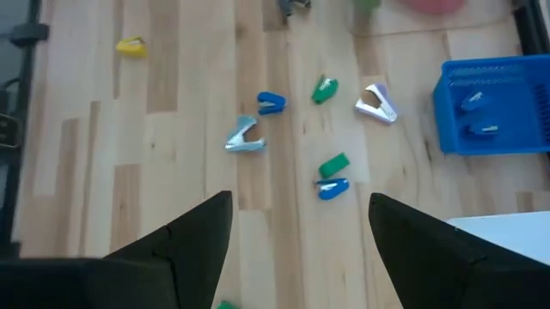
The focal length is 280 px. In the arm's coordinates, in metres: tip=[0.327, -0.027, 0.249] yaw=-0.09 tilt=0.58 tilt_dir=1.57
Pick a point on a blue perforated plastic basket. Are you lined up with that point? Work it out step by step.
Blue perforated plastic basket: at (510, 78)
Where the gripper would land: (295, 214)
Gap right in the picture ~ 0.281 m
Gap up in the picture ~ 0.174 m
Picture right, in the arm's axes = (cos(yaw), sin(yaw)) = (cos(-0.09), sin(-0.09)) = (0.996, -0.090)
Picture up, in the arm's axes = (-sin(yaw), cos(yaw)) = (0.090, 0.996)
Move = gap right * picture right + gap up * picture up = 0.281 * (0.996, -0.090) + 0.174 * (0.090, 0.996) = (0.296, 0.148) m
Target = tip + move = (0.327, -0.027) + (0.296, 0.148) = (0.623, 0.121) m
Distance to move = sqrt(0.296**2 + 0.148**2) = 0.331 m
Lined up (within 0.02 m)? 0.331 >= 0.02, so no
